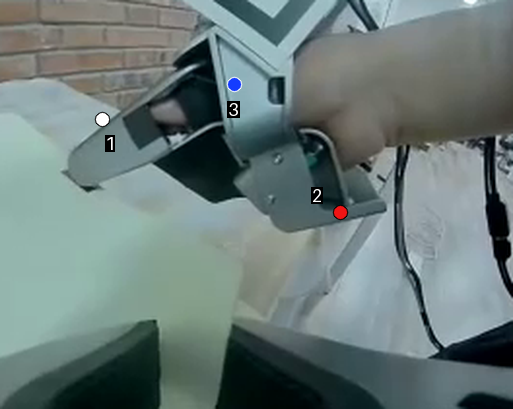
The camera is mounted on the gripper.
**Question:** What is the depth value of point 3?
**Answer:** 11.5 cm

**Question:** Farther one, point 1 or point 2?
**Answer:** point 1

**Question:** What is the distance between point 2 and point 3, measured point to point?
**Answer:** 8.4 cm

